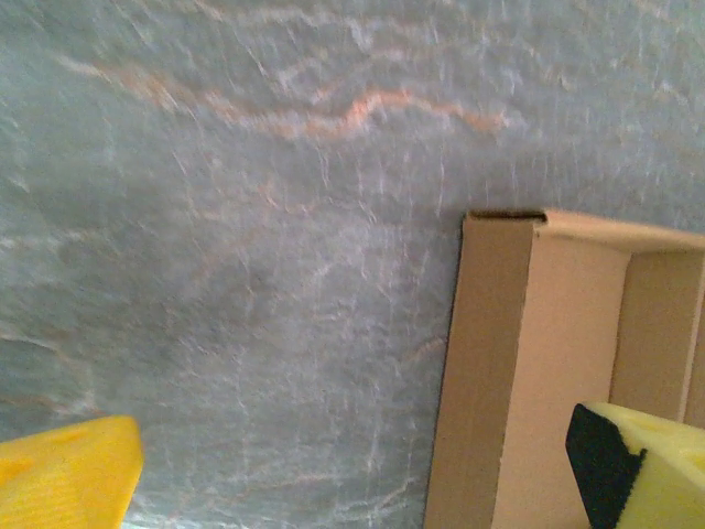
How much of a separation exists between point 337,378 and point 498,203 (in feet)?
0.372

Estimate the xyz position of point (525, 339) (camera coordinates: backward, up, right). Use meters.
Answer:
(-0.230, -0.040, 0.095)

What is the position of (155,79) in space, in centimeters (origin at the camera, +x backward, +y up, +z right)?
(-13.5, 5.8, -6.0)

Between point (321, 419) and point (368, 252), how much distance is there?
70 mm

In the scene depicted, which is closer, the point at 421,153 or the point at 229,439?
the point at 229,439

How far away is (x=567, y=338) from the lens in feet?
0.810

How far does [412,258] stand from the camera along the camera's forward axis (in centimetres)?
18.9

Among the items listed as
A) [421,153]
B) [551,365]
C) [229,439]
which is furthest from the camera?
[551,365]

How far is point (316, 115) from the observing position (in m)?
0.161

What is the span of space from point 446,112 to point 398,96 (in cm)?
2.6

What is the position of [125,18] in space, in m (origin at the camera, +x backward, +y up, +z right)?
(-0.129, 0.074, -0.067)

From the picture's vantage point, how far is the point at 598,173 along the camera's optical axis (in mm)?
244

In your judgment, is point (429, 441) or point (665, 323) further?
point (665, 323)

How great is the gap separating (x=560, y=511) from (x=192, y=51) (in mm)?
308

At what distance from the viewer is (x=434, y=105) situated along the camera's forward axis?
0.186 meters

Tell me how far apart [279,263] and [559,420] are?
0.197 meters

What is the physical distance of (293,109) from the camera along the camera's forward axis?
15.7 centimetres

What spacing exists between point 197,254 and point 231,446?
0.238 ft

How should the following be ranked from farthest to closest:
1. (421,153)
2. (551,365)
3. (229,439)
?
(551,365)
(421,153)
(229,439)

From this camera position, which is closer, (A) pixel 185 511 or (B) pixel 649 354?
(A) pixel 185 511

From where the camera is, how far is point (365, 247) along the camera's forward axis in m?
0.177

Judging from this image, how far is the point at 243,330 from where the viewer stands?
157mm

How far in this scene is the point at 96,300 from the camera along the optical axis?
13.3 centimetres
